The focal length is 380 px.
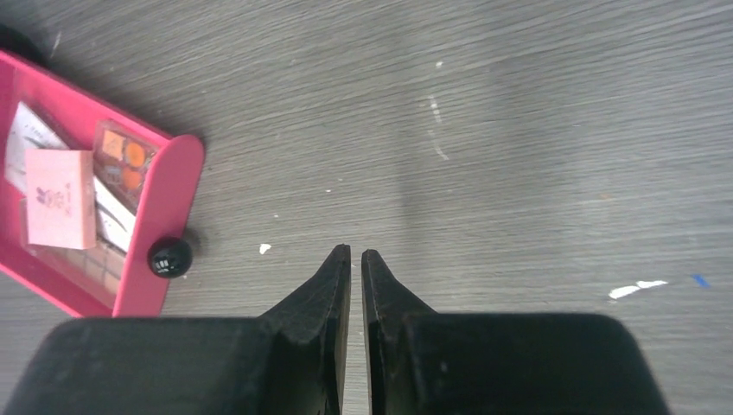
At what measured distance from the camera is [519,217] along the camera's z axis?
215mm

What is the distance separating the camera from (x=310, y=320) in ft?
0.255

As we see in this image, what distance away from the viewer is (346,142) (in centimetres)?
23.9

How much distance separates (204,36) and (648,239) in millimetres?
301

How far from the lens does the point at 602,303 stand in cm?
21.0

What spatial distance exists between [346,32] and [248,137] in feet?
0.317

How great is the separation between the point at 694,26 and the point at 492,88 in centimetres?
9.3

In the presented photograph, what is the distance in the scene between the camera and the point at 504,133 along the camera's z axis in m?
0.210

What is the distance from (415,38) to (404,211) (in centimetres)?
10.2

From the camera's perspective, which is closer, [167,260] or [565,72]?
[565,72]

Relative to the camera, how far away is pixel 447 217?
0.228 meters

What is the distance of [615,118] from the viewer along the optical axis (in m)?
0.192

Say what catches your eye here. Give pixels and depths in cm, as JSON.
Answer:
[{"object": "open pink drawer", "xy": [164, 199], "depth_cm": 25.4}, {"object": "pink block", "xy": [59, 197], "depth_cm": 27.5}, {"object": "white card", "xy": [26, 139], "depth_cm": 29.3}, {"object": "brown palette", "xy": [125, 159], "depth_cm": 27.2}]

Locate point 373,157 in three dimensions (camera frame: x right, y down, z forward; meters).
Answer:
(0.007, -0.034, 0.236)

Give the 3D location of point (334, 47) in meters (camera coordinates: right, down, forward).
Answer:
(-0.017, -0.101, 0.230)

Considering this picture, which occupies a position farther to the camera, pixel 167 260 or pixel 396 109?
pixel 167 260

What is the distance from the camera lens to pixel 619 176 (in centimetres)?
19.6

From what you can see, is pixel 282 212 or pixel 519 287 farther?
pixel 282 212
